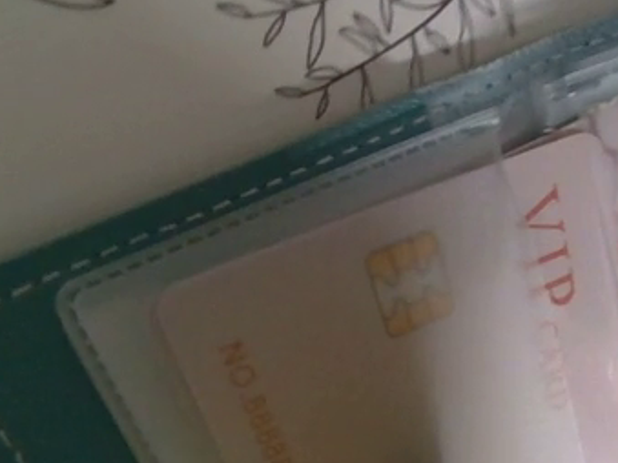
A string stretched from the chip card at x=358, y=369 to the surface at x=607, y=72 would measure 4.8 cm.
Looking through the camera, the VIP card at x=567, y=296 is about 8.8 cm away.
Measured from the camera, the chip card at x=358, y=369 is 8.6 cm away.
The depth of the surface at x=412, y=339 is 8.6 cm.
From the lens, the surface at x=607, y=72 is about 8.5 cm away.
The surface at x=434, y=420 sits 8.9 cm from the camera.
